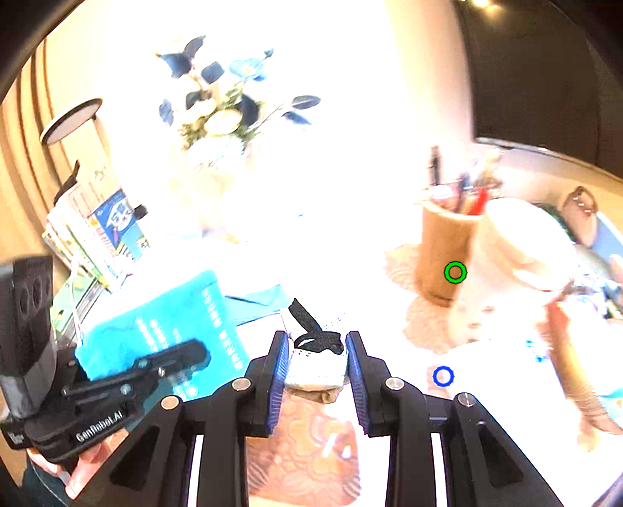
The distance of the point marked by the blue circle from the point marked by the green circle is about 10 cm.
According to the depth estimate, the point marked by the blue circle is 19 cm from the camera.
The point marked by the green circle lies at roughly 21 cm from the camera.
